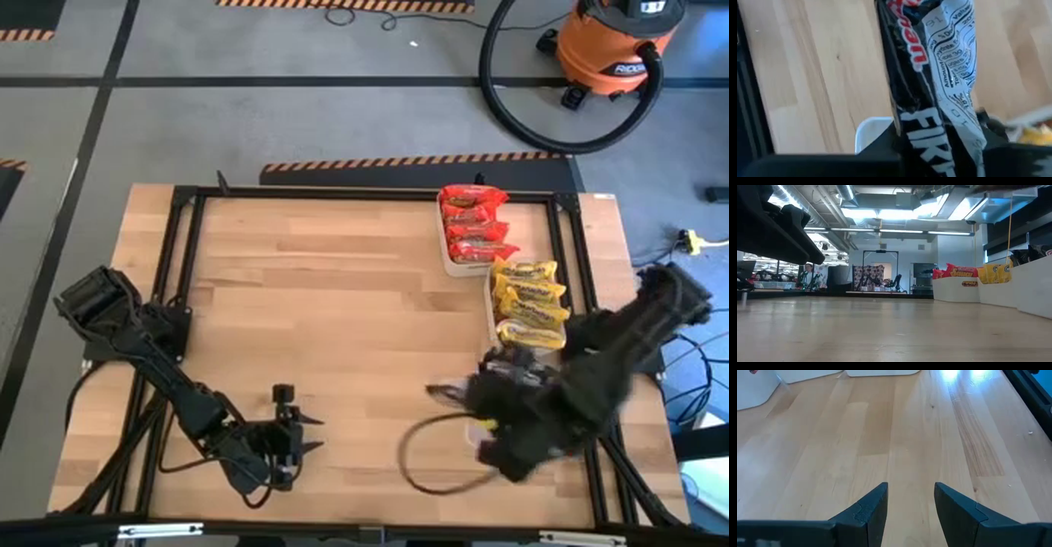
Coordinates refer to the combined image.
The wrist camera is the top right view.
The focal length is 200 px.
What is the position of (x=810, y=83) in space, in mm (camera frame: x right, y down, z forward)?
(-127, -8, 316)

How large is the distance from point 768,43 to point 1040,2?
47.1cm

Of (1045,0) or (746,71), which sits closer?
(746,71)

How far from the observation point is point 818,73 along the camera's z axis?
318 millimetres

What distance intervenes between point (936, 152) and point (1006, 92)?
329 mm

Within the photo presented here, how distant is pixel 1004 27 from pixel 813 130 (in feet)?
1.174

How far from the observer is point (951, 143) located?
6.3cm

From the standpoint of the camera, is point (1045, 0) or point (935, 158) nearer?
point (935, 158)

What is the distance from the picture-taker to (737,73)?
0.305 m

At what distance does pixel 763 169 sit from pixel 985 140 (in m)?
0.058

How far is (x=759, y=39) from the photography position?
315mm

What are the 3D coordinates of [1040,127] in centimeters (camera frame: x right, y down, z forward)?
(20.4, 5.5, 27.2)

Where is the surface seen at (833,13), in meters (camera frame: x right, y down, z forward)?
(-0.098, -0.119, 0.323)

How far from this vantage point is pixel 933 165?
0.204 ft

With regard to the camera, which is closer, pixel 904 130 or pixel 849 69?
pixel 904 130

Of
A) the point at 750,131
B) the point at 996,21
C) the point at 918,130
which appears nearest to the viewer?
the point at 918,130

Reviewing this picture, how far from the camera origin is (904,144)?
0.063 metres

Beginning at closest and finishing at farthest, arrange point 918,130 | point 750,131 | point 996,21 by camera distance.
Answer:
point 918,130 → point 750,131 → point 996,21

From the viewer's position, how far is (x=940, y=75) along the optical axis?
0.211 ft

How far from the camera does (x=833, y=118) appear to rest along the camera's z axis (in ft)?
1.038

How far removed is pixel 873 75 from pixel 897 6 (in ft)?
0.867

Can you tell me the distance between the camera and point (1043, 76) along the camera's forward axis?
1.123 ft

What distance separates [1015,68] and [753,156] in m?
0.435
